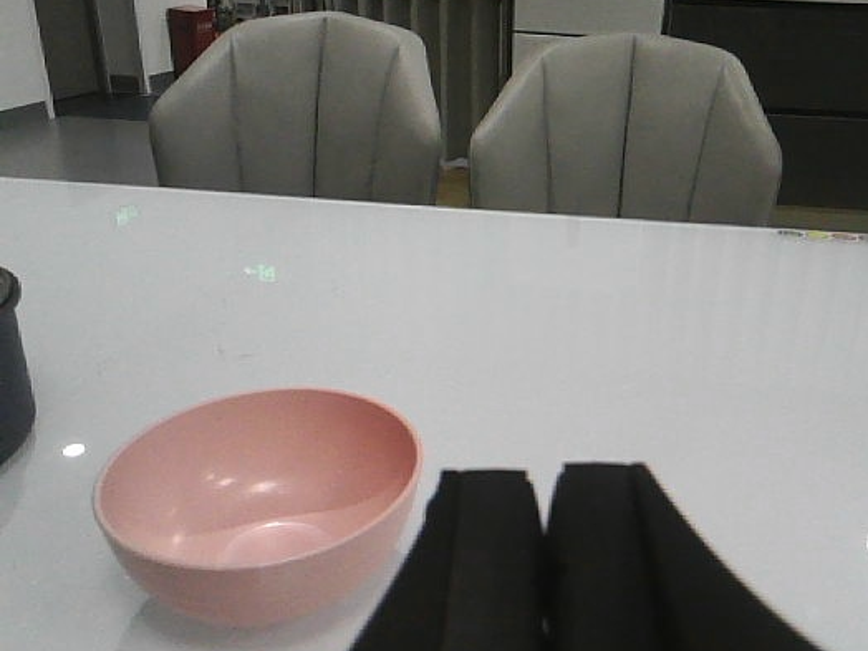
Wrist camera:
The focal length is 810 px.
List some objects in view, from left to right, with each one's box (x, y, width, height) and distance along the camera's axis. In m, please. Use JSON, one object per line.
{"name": "pink bowl", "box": [94, 389, 328, 237], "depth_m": 0.389}
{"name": "gray chair", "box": [149, 12, 292, 192], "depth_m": 1.402}
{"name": "gray chair", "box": [469, 33, 311, 192], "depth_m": 1.331}

